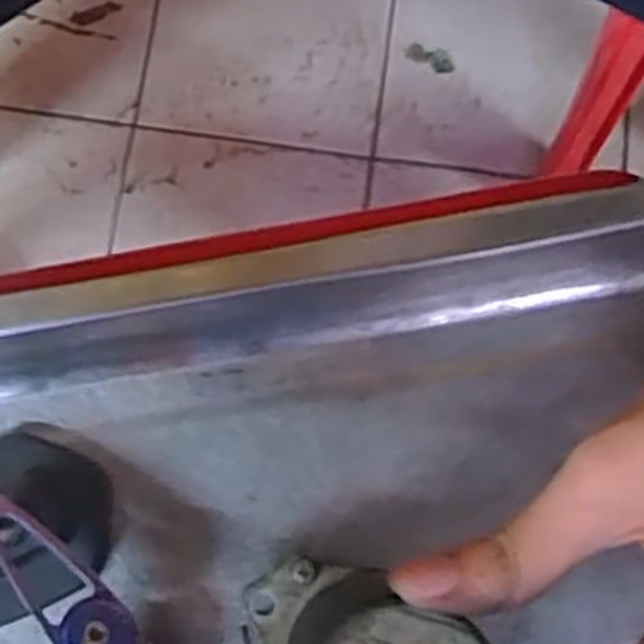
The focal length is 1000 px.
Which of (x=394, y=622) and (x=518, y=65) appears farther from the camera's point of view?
(x=518, y=65)

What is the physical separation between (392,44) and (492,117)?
4.16 inches

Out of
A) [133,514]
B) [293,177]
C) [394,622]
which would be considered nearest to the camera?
[394,622]

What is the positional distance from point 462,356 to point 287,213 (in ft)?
1.517

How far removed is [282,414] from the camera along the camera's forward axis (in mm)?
359

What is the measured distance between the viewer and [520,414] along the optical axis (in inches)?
14.45

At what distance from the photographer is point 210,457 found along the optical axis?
35.4cm

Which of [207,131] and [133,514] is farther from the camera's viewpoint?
[207,131]

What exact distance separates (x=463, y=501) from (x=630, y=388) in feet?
0.234

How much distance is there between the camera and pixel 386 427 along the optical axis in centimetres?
36.0

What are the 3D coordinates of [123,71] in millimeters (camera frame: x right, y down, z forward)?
(-169, -213, 836)

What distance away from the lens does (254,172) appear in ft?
2.685

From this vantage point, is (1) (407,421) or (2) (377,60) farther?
(2) (377,60)

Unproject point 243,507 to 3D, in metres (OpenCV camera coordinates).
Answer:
(-0.028, 0.066, 0.353)

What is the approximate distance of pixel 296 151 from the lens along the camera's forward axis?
0.822m

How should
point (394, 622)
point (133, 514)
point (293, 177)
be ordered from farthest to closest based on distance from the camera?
point (293, 177) > point (133, 514) > point (394, 622)

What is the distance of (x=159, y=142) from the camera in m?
0.830

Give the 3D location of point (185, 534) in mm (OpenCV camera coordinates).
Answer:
(-49, 75, 347)

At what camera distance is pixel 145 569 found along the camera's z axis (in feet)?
1.120

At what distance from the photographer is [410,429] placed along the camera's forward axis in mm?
361

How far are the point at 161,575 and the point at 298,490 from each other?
57 mm

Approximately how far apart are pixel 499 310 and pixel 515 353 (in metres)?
0.016

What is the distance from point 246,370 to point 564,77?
596mm
